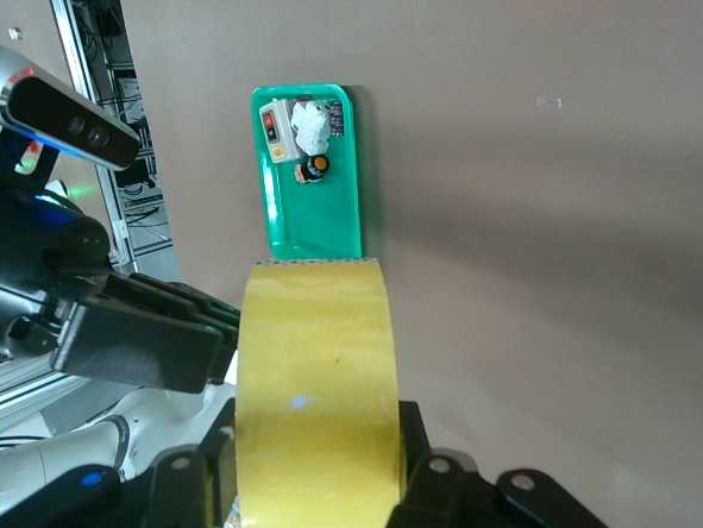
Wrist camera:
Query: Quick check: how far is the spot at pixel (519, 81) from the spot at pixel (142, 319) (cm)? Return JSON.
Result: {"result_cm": 46.5}
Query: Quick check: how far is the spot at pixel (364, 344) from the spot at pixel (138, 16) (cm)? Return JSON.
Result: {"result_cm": 128.9}
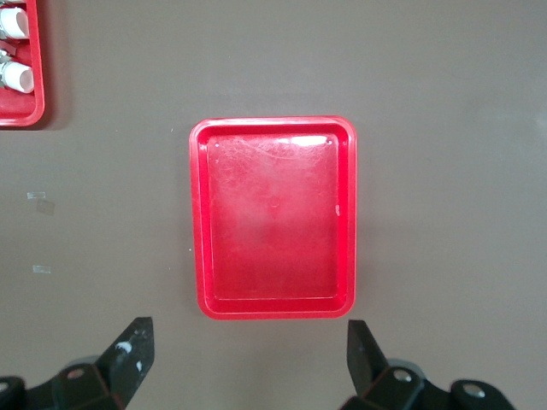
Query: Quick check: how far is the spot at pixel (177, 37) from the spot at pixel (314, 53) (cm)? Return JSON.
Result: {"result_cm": 22.5}
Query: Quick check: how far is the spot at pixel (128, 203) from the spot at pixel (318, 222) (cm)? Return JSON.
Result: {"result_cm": 32.7}
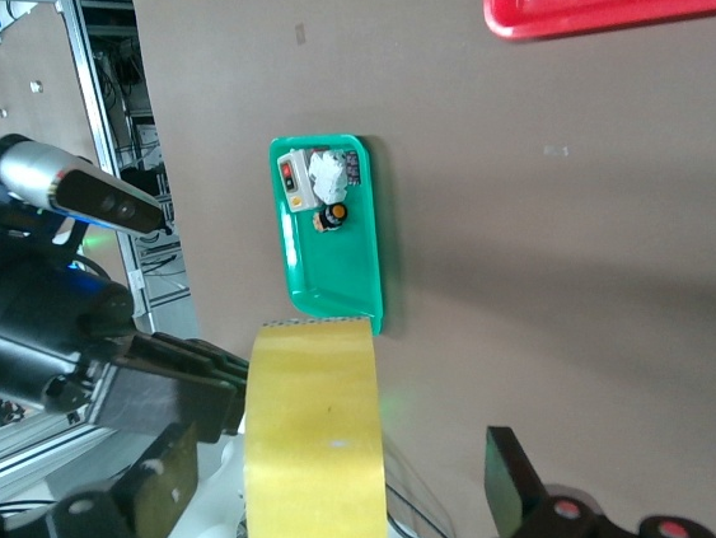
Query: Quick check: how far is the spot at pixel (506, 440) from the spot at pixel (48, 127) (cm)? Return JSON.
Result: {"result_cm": 267.5}
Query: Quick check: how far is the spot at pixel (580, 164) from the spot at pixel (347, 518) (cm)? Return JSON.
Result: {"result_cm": 46.1}
